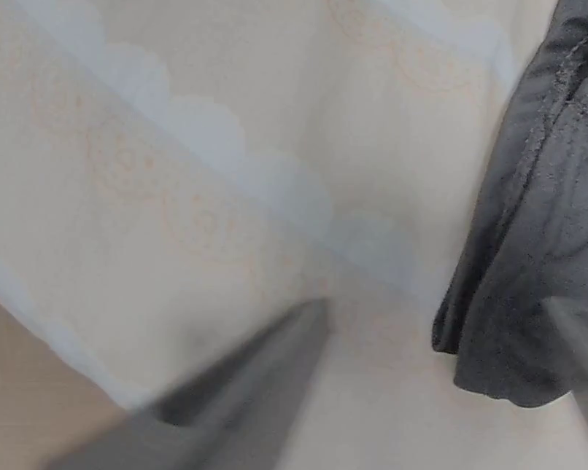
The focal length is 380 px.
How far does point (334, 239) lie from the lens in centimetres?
10.3

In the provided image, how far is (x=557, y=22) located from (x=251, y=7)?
4.52 inches

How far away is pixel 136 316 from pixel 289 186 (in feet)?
0.17

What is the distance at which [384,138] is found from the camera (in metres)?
0.10

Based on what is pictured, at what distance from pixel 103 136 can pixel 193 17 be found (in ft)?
0.14

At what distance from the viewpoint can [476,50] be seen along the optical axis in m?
0.10

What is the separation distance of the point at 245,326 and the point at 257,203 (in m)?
0.03

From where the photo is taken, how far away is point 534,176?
0.10 m

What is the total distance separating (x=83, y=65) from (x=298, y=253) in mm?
81

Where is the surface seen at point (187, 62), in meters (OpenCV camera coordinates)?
(-0.033, -0.047, 0.105)

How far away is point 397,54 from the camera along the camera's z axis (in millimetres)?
106

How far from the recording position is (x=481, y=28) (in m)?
0.11

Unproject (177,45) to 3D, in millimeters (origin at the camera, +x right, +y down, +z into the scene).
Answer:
(-37, -52, 106)

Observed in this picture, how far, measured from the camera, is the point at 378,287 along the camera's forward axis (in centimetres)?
10.2

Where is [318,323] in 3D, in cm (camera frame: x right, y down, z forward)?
(0.6, 2.3, 10.1)

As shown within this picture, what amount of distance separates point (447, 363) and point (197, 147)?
89 millimetres

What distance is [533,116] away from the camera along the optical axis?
99 millimetres

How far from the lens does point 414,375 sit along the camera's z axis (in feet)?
0.33
